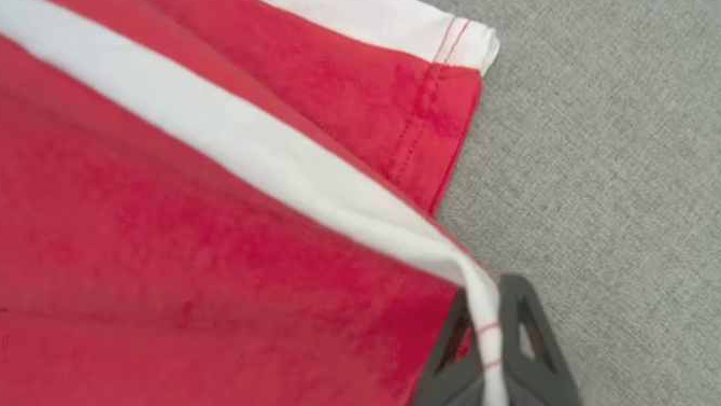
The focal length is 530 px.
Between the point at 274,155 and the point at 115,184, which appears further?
the point at 115,184

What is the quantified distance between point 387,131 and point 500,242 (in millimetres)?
54

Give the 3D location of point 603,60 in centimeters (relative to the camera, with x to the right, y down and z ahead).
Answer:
(9.3, -5.5, 19.5)

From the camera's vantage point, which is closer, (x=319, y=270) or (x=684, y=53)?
(x=319, y=270)

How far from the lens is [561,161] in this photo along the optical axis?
0.185 m

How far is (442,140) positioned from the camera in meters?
0.182

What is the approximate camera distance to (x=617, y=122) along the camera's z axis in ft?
0.621

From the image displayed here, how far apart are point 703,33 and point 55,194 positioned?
24.0cm

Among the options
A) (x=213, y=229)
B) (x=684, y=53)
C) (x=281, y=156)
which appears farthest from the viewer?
(x=684, y=53)

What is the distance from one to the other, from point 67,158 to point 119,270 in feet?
0.122

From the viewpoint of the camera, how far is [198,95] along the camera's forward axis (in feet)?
0.518

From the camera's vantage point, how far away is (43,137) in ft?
0.584

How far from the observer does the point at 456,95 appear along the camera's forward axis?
184mm

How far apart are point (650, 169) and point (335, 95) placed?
119 millimetres

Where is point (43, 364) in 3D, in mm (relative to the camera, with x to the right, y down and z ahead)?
(-89, 47, 167)

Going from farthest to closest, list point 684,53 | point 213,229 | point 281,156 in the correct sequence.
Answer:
point 684,53, point 213,229, point 281,156

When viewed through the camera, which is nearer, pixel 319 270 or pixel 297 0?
pixel 319 270

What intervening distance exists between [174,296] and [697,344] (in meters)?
0.179

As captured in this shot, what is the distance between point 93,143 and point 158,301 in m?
0.051

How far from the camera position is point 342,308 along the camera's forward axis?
0.166m

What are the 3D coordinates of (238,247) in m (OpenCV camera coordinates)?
(-0.036, 0.014, 0.169)

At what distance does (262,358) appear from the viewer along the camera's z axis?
0.550 feet

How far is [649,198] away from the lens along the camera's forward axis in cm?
18.3
